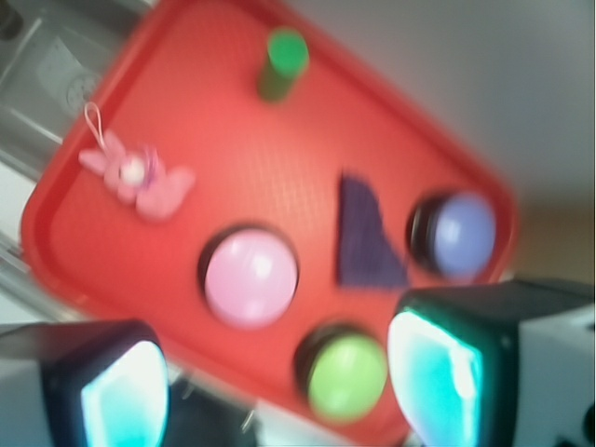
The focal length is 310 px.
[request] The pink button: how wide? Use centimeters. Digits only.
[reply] 7.0
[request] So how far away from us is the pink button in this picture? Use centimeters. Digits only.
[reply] 23.8
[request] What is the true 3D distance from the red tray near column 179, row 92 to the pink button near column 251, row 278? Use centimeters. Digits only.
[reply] 16.3
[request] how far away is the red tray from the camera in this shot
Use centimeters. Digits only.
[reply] 24.8
